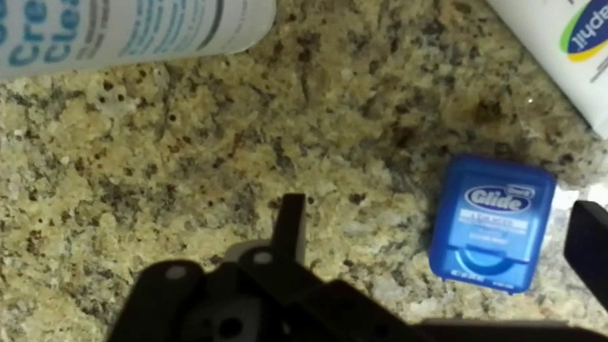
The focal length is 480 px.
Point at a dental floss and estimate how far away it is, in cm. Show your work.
Pixel: (494, 226)
Endpoints: (477, 285), (504, 161)
Size in the image = sqrt((504 - 477)**2 + (285 - 161)**2) = 127 px
Real size ~ 4.9 cm
Depth = focal length * real size / size in the image = 480 * 4.9 / 127 = 18.5 cm
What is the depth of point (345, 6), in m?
0.194
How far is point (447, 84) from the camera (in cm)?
19.4
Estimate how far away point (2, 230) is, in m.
0.249
